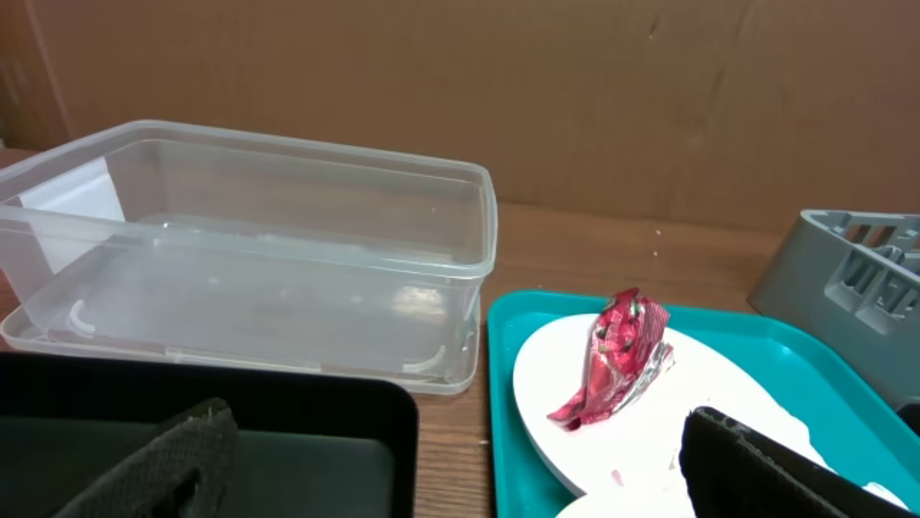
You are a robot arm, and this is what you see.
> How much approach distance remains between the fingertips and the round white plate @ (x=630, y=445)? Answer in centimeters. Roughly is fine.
Around 14 centimeters to go.
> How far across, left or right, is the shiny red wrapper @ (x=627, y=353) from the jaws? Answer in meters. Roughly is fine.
0.12 meters to the right.
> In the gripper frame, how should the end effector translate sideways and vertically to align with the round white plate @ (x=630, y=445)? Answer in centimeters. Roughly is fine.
It's 11 centimeters to the right and 16 centimeters down in the gripper's frame.
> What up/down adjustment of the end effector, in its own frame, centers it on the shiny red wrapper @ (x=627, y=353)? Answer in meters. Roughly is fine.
You'd move 0.14 meters down.
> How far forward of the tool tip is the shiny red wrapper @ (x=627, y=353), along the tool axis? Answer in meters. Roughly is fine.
Around 0.20 meters forward.
